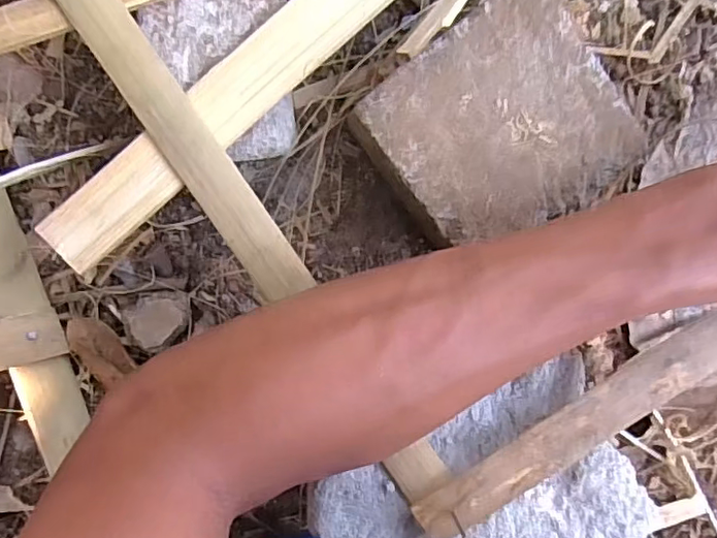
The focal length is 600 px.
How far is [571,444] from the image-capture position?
0.279 meters

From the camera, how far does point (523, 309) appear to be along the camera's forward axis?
0.768 ft

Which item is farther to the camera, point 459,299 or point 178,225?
point 178,225

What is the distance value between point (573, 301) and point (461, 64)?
0.117 metres

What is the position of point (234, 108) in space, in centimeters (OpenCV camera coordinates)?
(-6.0, -7.5, 28.7)

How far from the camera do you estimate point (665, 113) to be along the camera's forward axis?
0.361m

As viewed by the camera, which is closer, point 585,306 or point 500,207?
point 585,306

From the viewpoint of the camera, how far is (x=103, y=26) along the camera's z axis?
0.275 m

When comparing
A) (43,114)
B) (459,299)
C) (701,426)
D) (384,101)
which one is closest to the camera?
(459,299)

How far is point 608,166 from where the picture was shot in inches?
11.47

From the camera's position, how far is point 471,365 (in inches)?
9.11

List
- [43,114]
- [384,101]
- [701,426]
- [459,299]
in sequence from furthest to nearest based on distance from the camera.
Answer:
[701,426] > [43,114] > [384,101] > [459,299]

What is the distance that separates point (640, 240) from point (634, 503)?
13.9 centimetres

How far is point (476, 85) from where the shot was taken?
0.922ft

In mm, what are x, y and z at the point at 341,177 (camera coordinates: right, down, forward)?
(-11, -50, 342)

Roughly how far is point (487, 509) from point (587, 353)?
11.5cm

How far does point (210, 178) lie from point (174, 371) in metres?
0.096

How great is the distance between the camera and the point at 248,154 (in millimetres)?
301

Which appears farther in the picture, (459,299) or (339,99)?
(339,99)

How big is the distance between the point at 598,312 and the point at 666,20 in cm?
20.4

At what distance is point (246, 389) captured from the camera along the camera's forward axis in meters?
0.213

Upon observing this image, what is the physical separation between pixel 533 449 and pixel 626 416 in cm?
4.3

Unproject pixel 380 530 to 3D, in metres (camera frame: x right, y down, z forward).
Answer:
(0.010, 0.131, 0.293)
